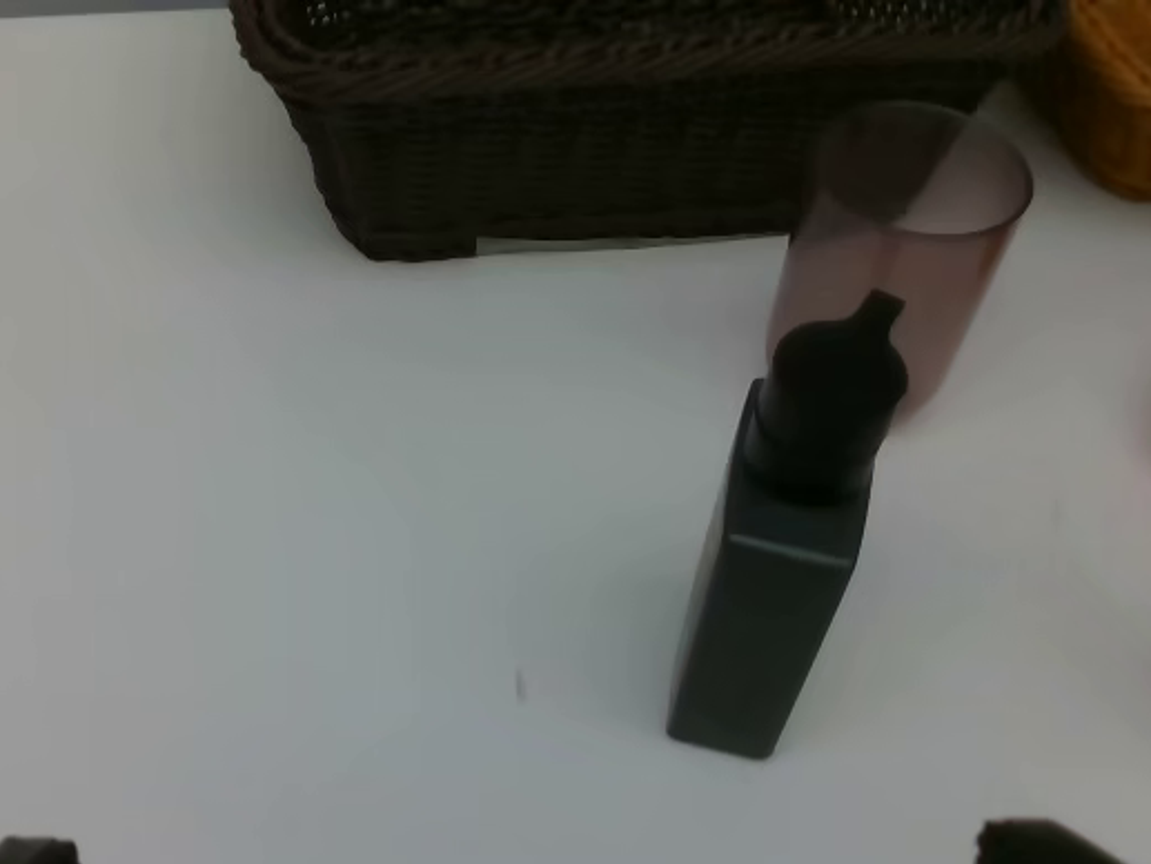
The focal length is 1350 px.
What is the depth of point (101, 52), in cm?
60.7
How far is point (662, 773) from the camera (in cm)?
40.7
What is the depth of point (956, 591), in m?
0.453
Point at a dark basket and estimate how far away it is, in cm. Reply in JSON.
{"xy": [457, 121], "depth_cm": 46.8}
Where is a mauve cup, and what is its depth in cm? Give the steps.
Pixel: (920, 194)
Edge pixels: (807, 209), (987, 286)
Size in the image = sqrt((987 - 807)^2 + (286 - 209)^2) = 196 px
Real size ≈ 6.4 cm
Distance from the camera = focal length * real size / size in the image = 1350 * 6.4 / 196 = 44.1 cm
